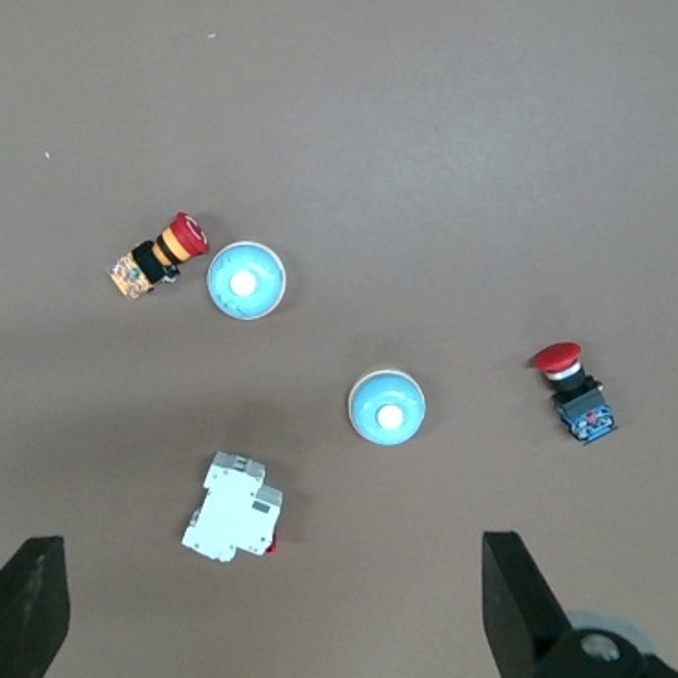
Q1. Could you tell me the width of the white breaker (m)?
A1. In reality, the white breaker is 0.061 m wide.

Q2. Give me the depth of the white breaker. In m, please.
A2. The image puts the white breaker at a depth of 0.572 m.

